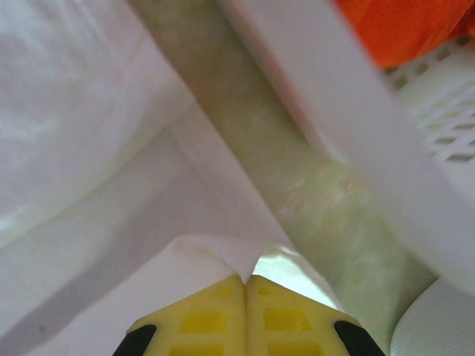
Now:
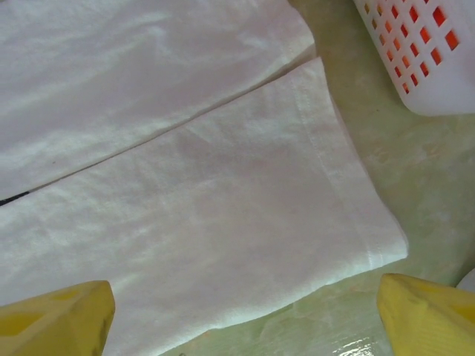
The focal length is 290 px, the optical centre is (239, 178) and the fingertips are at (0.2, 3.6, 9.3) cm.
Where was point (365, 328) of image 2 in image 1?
out of view
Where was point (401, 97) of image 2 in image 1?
[307, 139]
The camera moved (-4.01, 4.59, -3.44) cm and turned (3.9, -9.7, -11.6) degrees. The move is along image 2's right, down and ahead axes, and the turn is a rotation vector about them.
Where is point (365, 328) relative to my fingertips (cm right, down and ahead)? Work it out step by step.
Same point in image 1: out of view, so can't triangulate
Depth ~ 16.8 cm
Right of the camera = (x - centre x) * depth / focal length = (365 - 239) * 16.8 / 290 = 7.3 cm
Down from the camera = (y - centre y) * depth / focal length = (328 - 178) * 16.8 / 290 = 8.7 cm
From the fingertips = (right, down, depth) - fingertips = (7.3, 8.7, 16.8) - (0.2, 3.6, 9.3) = (7.1, 5.1, 7.5) cm
Between the fingers? no
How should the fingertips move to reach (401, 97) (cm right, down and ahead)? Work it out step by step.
Same point in image 1: (307, 139)
Lens distortion: small
With the camera's turn undone = (307, 139) rotated by (-3.9, 9.7, 11.6) degrees = (366, 178)
Shift in y = 178 - 97 = 81 px
Pixels from centre = 178 - 178 = 0 px
Depth = (focal length * move down - pixels from centre * move ahead) / shift = (290 * 4.59 - 0 * (-3.44)) / 81 = (1331.1 - 0) / 81 = 1331.1 / 81 = 16.4 cm
Right of the camera = (x - centre x) * depth / focal length = (401 - 239) * 16.4 / 290 = 9.2 cm
Down from the camera = (y - centre y) * depth / focal length = (97 - 178) * 16.4 / 290 = -4.6 cm
From the fingertips = (right, down, depth) - fingertips = (9.2, -4.6, 16.4) - (0.2, 3.6, 9.3) = (9.0, -8.2, 7.1) cm
Between the fingers? no
